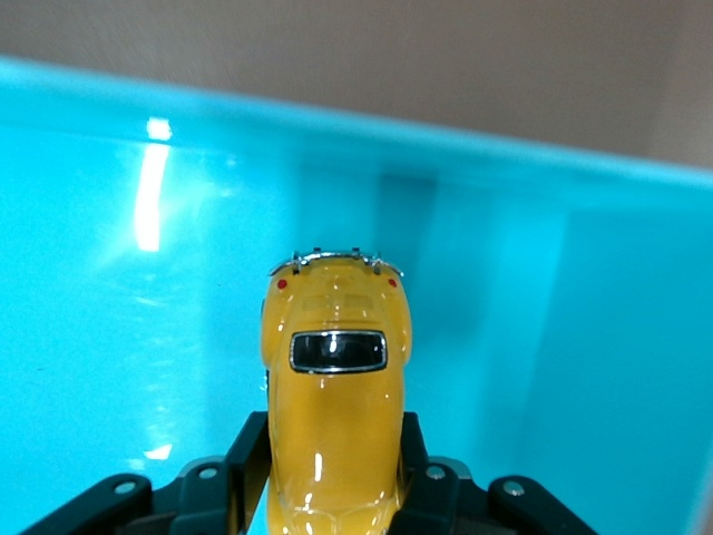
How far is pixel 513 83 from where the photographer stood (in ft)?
0.685

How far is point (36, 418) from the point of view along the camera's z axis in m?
0.198

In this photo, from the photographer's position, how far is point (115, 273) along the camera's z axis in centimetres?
18.9

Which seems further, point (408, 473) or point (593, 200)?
point (593, 200)

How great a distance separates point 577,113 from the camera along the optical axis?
220 mm

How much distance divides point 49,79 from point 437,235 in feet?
0.578

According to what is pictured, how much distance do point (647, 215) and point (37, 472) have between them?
0.302m

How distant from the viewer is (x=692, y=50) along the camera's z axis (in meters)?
0.226

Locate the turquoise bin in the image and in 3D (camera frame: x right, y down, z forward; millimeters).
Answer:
[578,291], at (112, 10, 220)

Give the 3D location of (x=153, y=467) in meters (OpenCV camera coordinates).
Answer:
(-0.104, 0.098, 0.215)

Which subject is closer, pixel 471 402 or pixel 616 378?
pixel 616 378

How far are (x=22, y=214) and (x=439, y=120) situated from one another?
0.185m

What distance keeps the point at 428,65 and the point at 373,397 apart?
0.506 feet

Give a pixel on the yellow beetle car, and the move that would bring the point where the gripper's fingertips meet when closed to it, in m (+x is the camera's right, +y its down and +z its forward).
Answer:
(333, 412), offset (0.003, -0.023, -0.045)

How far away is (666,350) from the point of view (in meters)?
0.175

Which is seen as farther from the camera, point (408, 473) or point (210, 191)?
point (210, 191)

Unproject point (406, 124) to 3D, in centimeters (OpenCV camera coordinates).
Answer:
(2.1, -6.9, 20.1)

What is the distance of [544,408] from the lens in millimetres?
240

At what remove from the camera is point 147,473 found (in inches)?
8.46
